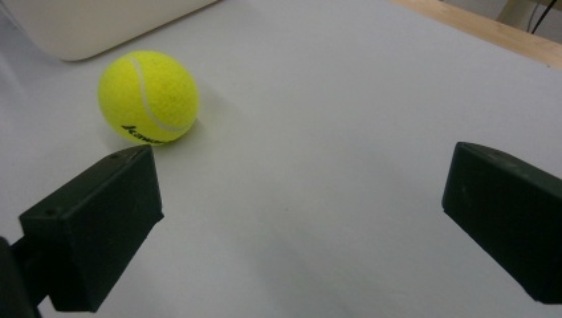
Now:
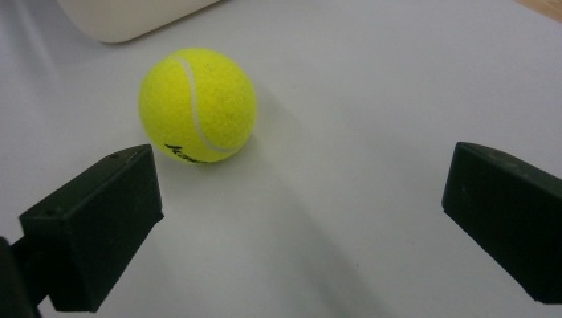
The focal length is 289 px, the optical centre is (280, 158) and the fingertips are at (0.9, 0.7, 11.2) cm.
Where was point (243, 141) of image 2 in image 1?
[188, 121]
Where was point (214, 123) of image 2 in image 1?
[160, 104]
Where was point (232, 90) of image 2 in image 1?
[174, 79]
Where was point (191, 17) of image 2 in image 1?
[143, 37]
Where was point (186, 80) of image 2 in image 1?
[135, 71]
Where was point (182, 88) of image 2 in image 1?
[132, 78]
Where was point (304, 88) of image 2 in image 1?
[243, 84]
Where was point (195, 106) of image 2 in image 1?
[143, 91]
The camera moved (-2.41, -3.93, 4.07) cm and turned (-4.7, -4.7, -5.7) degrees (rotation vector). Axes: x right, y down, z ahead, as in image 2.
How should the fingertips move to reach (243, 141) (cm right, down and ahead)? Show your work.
In image 1: (188, 121)
Lens distortion: small
Corrected for the turn = (188, 121) rotated by (4.7, 4.7, 5.7) degrees = (218, 90)
Shift in y = 90 − 141 = -51 px
Pixels from centre = 90 − 158 = -68 px
Depth = (focal length × move down − pixels from centre × move ahead) ÷ shift = (289 × (-3.93) − (-68) × 4.07) ÷ (-51) = (-1135.77 − (-276.76)) ÷ (-51) = -859.01 ÷ (-51) = 16.8 cm
Right of the camera = (x − centre x) × depth ÷ focal length = (243 − 280) × 16.8 ÷ 289 = -2.2 cm
Down from the camera = (y − centre y) × depth ÷ focal length = (141 − 158) × 16.8 ÷ 289 = -1.0 cm
Offset = (right, down, depth) − fingertips = (-2.2, -1.0, 16.8) − (0.9, 0.7, 11.2) = (-3.1, -1.7, 5.6) cm
Would closing now pinch that exact spot? no
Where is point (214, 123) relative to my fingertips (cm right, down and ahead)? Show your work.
In image 1: (160, 104)
Lens distortion: small
Corrected for the turn = (160, 104) rotated by (4.7, 4.7, 5.7) degrees = (192, 71)
Shift in y = 71 − 123 = -52 px
Pixels from centre = 71 − 158 = -87 px
Depth = (focal length × move down − pixels from centre × move ahead) ÷ shift = (289 × (-3.93) − (-87) × 4.07) ÷ (-52) = (-1135.77 − (-354.09)) ÷ (-52) = -781.68 ÷ (-52) = 15.0 cm
Right of the camera = (x − centre x) × depth ÷ focal length = (214 − 280) × 15.0 ÷ 289 = -3.4 cm
Down from the camera = (y − centre y) × depth ÷ focal length = (123 − 158) × 15.0 ÷ 289 = -1.8 cm
Offset = (right, down, depth) − fingertips = (-3.4, -1.8, 15.0) − (0.9, 0.7, 11.2) = (-4.3, -2.5, 3.8) cm
Would closing now pinch that exact spot? no
